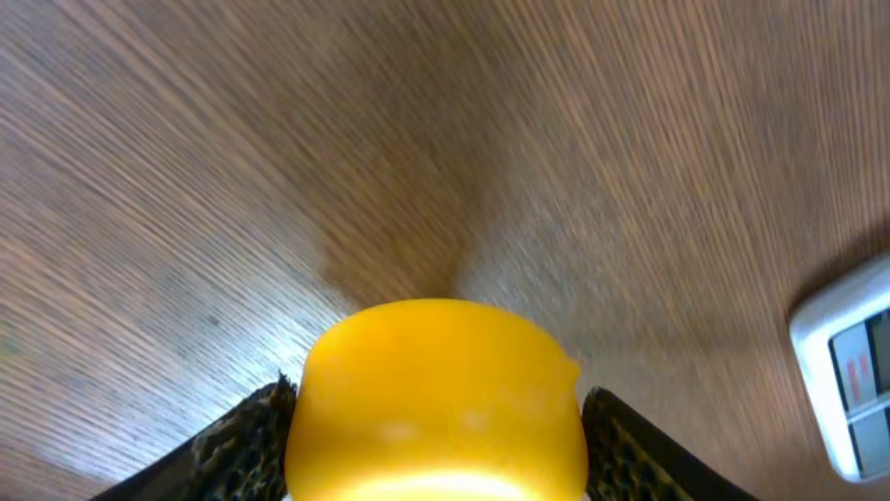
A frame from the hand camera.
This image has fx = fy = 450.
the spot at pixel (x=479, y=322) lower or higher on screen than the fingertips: Higher.
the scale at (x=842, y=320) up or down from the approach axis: Down.
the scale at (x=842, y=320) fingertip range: 17 centimeters.
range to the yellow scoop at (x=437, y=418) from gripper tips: 2 centimeters.
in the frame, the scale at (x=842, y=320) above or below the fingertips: Above.
